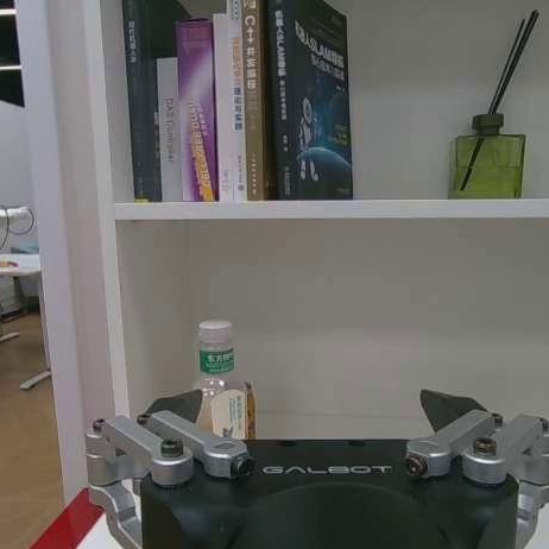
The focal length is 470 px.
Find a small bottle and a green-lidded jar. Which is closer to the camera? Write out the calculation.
Small bottle: pixel (223, 412), depth ≈ 54.6 cm
Green-lidded jar: pixel (488, 157), depth ≈ 63.9 cm
Comparison: 54.6 < 63.9
Closer to the camera: small bottle
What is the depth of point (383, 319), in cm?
73.5
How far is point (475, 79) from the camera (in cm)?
65.7
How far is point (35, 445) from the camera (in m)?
2.232
